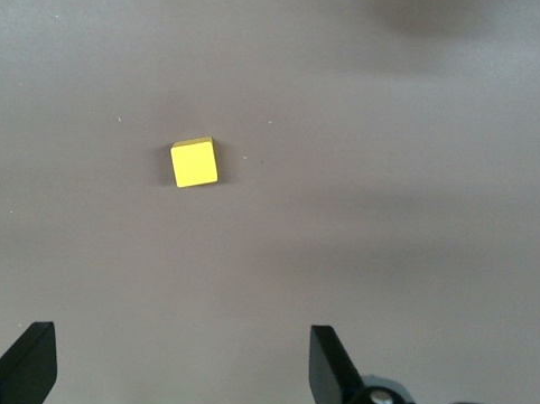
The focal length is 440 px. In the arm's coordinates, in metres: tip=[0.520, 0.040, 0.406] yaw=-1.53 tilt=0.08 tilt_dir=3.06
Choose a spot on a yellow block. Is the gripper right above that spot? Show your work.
Yellow block: at (194, 157)
Going straight down, the gripper lands at: (206, 170)
Offset right in the picture ≈ -0.013 m
Offset up in the picture ≈ 0.017 m
Picture right, in the arm's axes = (cos(yaw), sin(yaw)) = (cos(-1.53), sin(-1.53)) = (0.041, -0.999)
Picture up, in the arm's axes = (-sin(yaw), cos(yaw)) = (0.999, 0.041)
Move = offset right · picture right + offset up · picture up = -0.013 · (0.041, -0.999) + 0.017 · (0.999, 0.041) = (0.016, 0.014) m
New position = tip + move = (0.520, 0.040) + (0.016, 0.014) = (0.536, 0.054) m
Length of the move = √(0.016² + 0.014²) = 0.021 m
Lined up (within 0.02 m)? 0.021 ≥ 0.02, so no
